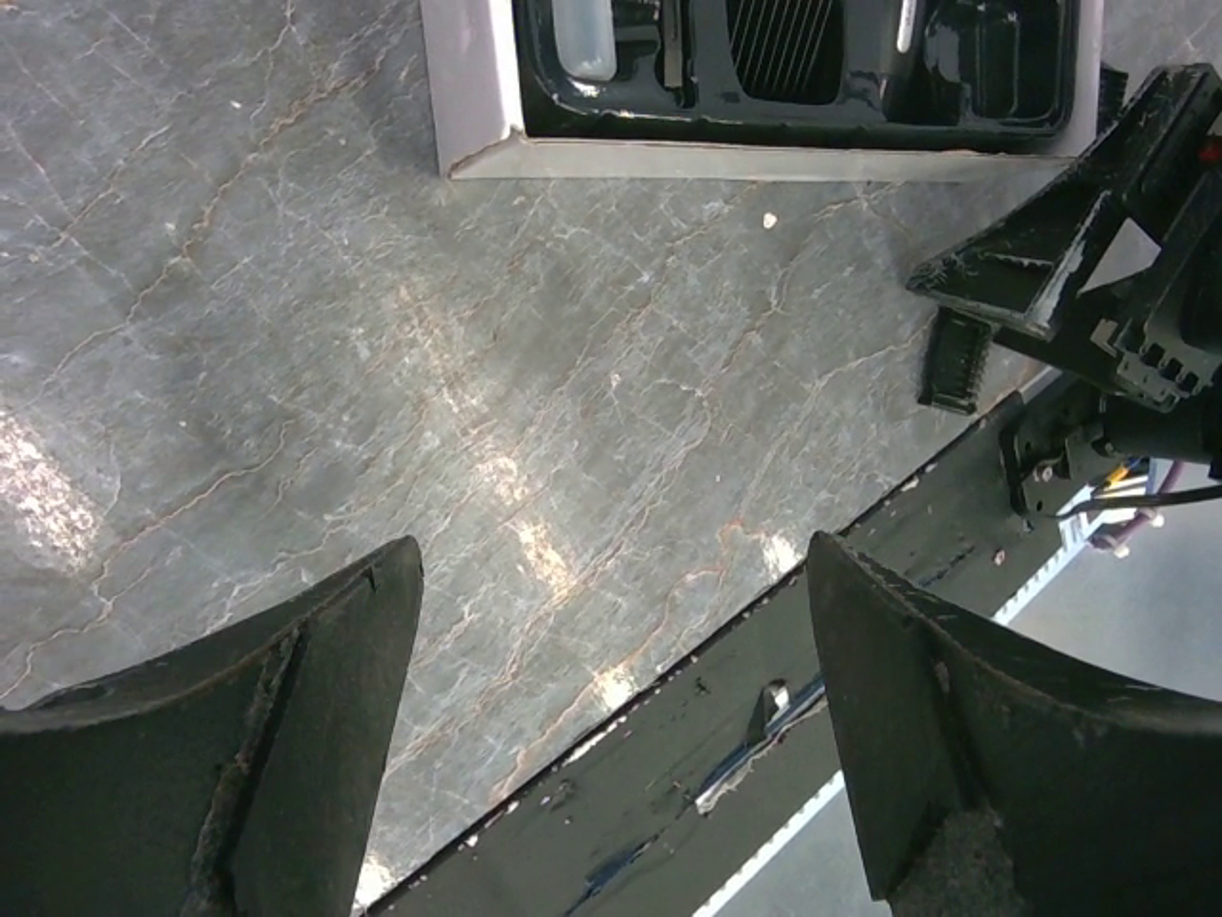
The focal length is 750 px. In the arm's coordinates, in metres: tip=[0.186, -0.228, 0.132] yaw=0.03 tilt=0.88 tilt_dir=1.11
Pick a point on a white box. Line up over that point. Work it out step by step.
White box: pixel (468, 33)
Going straight down, the gripper lands at: (438, 475)
Offset right in the picture ≈ -0.001 m
Offset up in the picture ≈ 0.125 m
Picture right, in the arm's axes = (cos(yaw), sin(yaw)) = (cos(0.03), sin(0.03)) = (1.000, 0.030)
Picture up, in the arm's axes = (-sin(yaw), cos(yaw)) = (-0.030, 1.000)
Move = offset right × picture right + offset up × picture up = -0.001 × (1.000, 0.030) + 0.125 × (-0.030, 1.000) = (-0.005, 0.125) m
New position = tip + move = (0.186, -0.228) + (-0.005, 0.125) = (0.181, -0.103) m
Distance to move = √((-0.005)² + 0.125²) = 0.125 m
Already lined up (within 0.02 m)? 0.125 ≥ 0.02, so no
